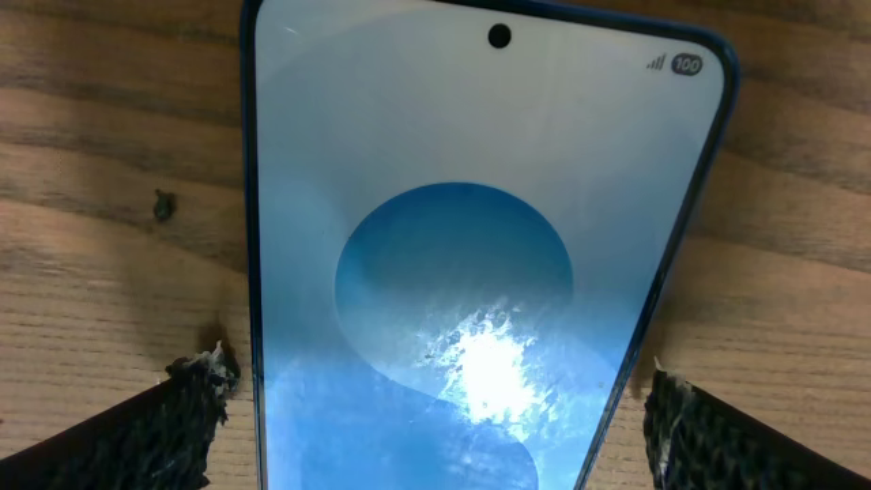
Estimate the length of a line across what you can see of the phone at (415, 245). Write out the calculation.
Actual size ~ 8.2 cm
Edge pixels: (249, 245), (677, 245)
Apparent size = 677 - 249 = 428 px
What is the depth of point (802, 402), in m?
0.11
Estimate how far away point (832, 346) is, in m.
0.10
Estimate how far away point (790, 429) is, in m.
0.11
